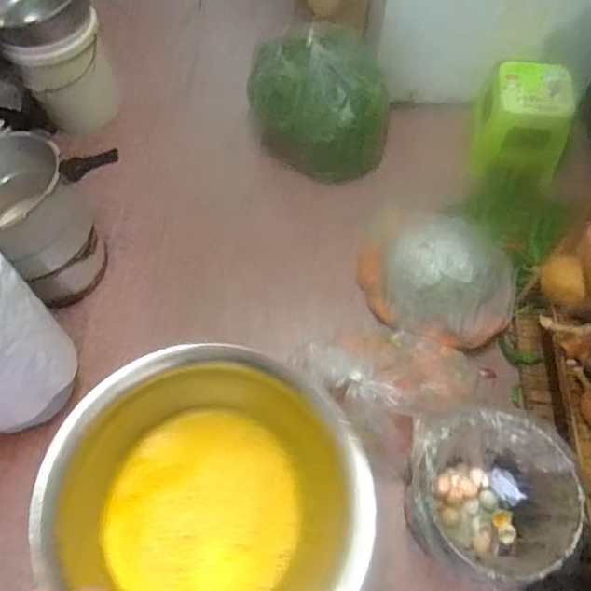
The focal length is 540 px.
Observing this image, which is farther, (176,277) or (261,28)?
(261,28)

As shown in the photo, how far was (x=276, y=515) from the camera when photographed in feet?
1.958

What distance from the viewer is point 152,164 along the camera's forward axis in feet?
5.915

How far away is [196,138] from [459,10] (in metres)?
0.937

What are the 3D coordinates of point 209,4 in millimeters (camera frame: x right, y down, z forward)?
(-328, -1109, 2037)

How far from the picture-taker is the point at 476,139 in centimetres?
166.7

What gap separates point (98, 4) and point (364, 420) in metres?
1.800

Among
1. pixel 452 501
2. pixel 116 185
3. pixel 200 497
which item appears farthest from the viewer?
pixel 116 185

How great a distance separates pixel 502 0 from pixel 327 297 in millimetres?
1029

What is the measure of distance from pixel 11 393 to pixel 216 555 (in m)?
0.799

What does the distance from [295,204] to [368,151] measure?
293mm

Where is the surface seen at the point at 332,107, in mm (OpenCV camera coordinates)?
(108, -549, 1565)

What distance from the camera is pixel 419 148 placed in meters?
1.826

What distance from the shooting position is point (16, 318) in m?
1.114

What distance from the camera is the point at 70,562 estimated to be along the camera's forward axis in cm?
47.2

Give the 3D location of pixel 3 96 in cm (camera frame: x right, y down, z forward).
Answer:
(-102.2, -69.6, 187.2)

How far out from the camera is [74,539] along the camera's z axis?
486 millimetres

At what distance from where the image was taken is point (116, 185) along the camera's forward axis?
5.741ft

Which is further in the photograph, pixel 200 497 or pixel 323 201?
pixel 323 201

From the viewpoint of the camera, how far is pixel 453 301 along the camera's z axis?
4.502 feet

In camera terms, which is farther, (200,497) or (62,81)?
(62,81)

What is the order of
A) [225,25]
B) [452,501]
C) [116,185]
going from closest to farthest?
[452,501] → [116,185] → [225,25]

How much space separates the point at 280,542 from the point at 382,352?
78.6 cm
